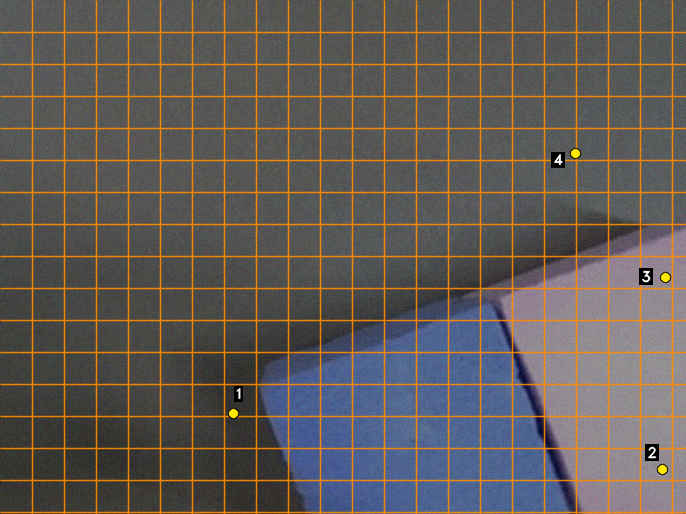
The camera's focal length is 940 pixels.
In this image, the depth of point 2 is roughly twenty-two centimetres.
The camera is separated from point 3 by twenty-two centimetres.
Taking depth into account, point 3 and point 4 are seven centimetres apart.
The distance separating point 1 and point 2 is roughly twelve centimetres.
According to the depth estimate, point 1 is twenty-seven centimetres from the camera.
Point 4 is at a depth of twenty-eight centimetres.
